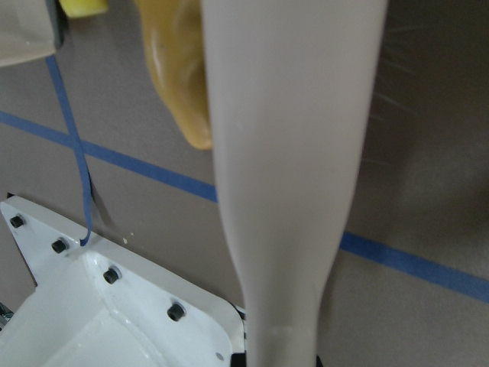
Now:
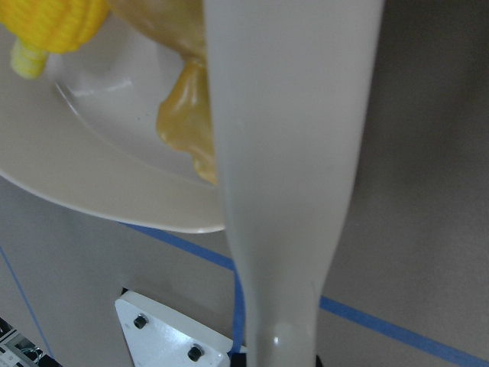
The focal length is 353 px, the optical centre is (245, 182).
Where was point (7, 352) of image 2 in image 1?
out of view
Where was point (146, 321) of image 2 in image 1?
[23, 220]
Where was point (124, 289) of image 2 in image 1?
[10, 194]
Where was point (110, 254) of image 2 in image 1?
out of view
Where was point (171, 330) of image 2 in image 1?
[41, 226]
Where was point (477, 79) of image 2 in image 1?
out of view
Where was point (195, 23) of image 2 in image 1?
out of view
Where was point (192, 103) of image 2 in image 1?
out of view
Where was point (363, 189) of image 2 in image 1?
[125, 15]
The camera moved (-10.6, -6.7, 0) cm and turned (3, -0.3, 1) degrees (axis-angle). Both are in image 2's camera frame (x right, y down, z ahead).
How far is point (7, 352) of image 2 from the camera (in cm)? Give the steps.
Same point in image 1: out of view, so can't triangulate
Estimated depth ≈ 128.0 cm
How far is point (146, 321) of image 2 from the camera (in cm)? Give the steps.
Same point in image 1: (23, 220)
Lens distortion: small
With the camera's turn undone = (23, 220) rotated by (-3, 0.3, -1) degrees = (25, 243)
Parallax in x = 25 - 146 = -121 px
Pixels from centre = 25 - 245 = -220 px
Depth = (focal length * move right - pixels from centre * move ahead) / parallax = (353 * (-10.6) - (-220) * 0) / (-121) = (-3741.8 - 0) / (-121) = -3741.8 / (-121) = 30.9 cm
